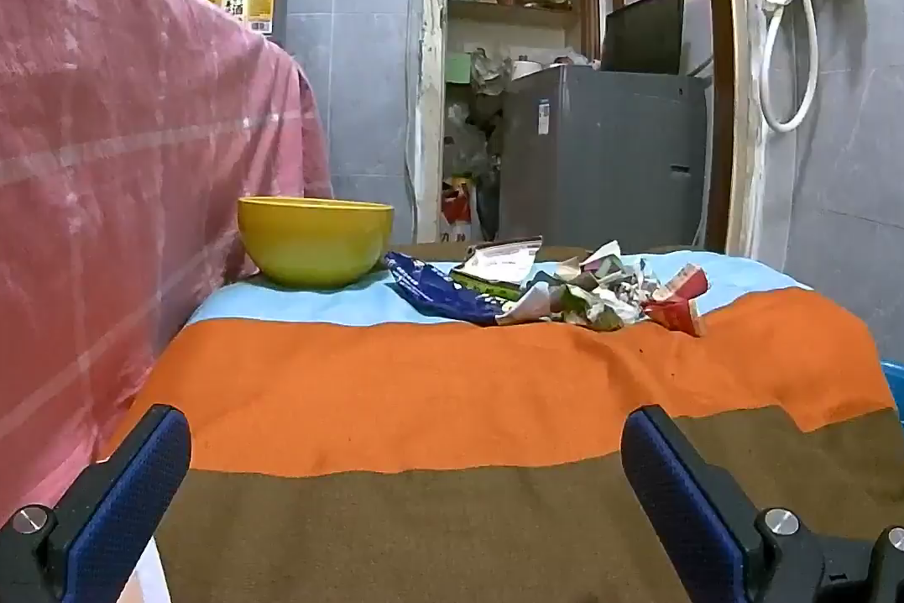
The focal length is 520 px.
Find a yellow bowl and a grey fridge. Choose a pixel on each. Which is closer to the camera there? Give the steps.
Yellow bowl: at (302, 243), depth: about 39.0 cm
Grey fridge: at (605, 151), depth: about 127.0 cm
Depths: 39.0 < 127.0
Closer to the camera: yellow bowl
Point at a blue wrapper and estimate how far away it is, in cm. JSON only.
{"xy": [423, 284], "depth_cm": 38.8}
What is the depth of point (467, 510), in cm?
16.7
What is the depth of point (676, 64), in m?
1.255
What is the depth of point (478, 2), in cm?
200.4
